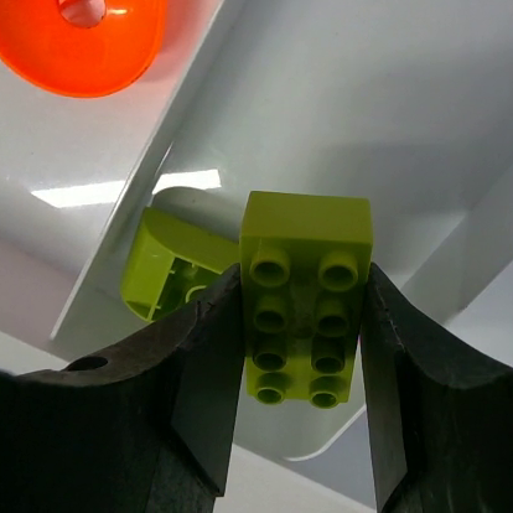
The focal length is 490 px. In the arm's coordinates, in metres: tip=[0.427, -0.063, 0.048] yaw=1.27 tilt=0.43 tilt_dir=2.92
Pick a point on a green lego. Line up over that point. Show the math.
Green lego: pixel (304, 243)
Where the gripper would land: (303, 273)
Offset right in the image ~ 0.003 m
Offset up in the image ~ 0.025 m
Image right, in the arm's axes = (cos(yaw), sin(yaw)) = (cos(1.27), sin(1.27)) = (0.296, 0.955)
Image up, in the arm's axes = (-sin(yaw), cos(yaw)) = (-0.955, 0.296)
Move = offset right * image right + offset up * image up = 0.003 * (0.296, 0.955) + 0.025 * (-0.955, 0.296) = (-0.023, 0.010) m
New position = tip + move = (0.427, -0.063) + (-0.023, 0.010) = (0.404, -0.053) m
Distance to move = sqrt((-0.023)**2 + 0.010**2) = 0.025 m
Lined up before the move (within 0.02 m)? 0.025 >= 0.02, so no
